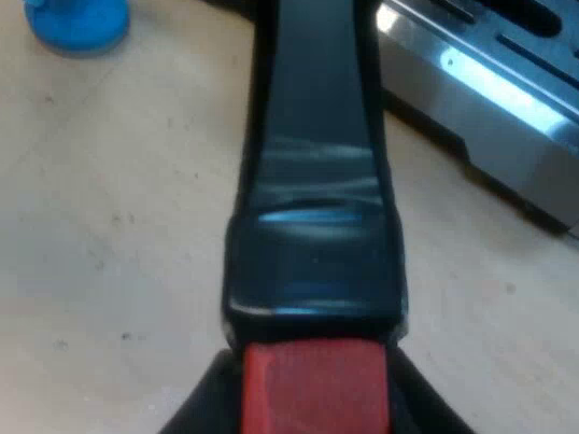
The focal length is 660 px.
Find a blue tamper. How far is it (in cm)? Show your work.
Position in the image: (75, 14)
Opposite edges: (27, 21), (129, 21)
Apparent size = 129 - 27 = 102 px
True size ~ 5.1 cm
Depth = focal length * true size / apparent size = 660 * 5.1 / 102 = 33.0 cm
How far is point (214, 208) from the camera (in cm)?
32.8
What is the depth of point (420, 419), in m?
0.09
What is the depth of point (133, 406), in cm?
28.5
